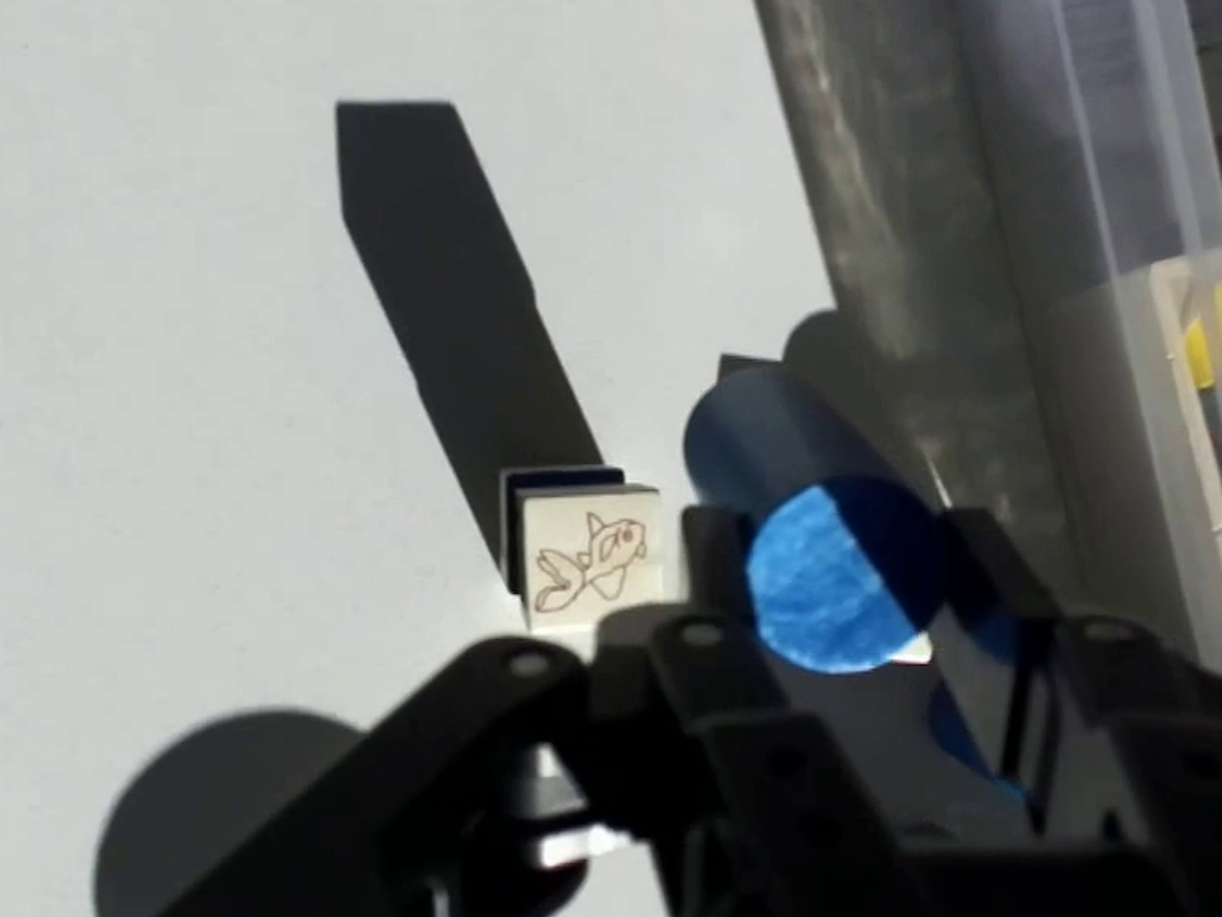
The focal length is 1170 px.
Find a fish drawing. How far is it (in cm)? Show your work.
Pixel: (617, 541)
Opposite edges: (536, 563), (633, 563)
Size in the image = 633 - 536 = 97 px
Actual size ≈ 2.1 cm
Depth = focal length · actual size / size in the image = 1170 · 2.1 / 97 = 25.3 cm
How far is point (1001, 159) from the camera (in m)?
0.31
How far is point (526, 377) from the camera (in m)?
0.31
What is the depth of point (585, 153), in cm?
30.7
